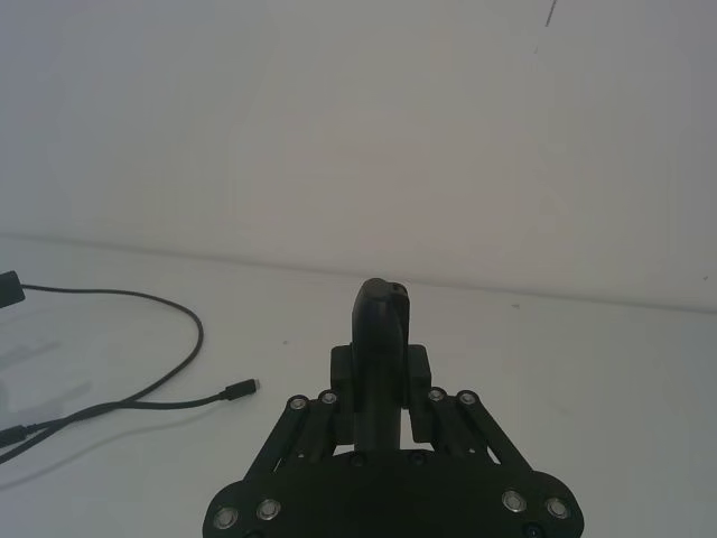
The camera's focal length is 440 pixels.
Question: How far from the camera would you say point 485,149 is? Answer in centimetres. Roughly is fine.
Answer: around 47cm

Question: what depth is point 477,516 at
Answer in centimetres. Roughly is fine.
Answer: around 9cm

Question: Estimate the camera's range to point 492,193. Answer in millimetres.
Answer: around 485mm

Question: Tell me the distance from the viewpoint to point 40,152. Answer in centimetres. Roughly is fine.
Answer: around 59cm

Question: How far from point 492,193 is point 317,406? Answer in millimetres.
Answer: around 400mm

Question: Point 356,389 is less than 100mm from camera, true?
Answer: no

